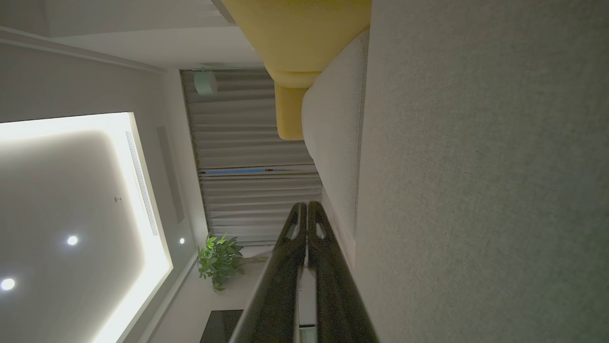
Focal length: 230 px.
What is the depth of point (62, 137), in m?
1.86
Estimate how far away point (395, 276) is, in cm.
25.6
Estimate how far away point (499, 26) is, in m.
0.12
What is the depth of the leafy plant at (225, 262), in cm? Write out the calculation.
True size ~ 59.0 cm
Edge pixels: (199, 266), (240, 260)
Size in pixels = sqrt((240 - 199)**2 + (266 - 260)**2) = 41 px
Depth = focal length * true size / size in pixels = 230 * 59.0 / 41 = 331.0 cm
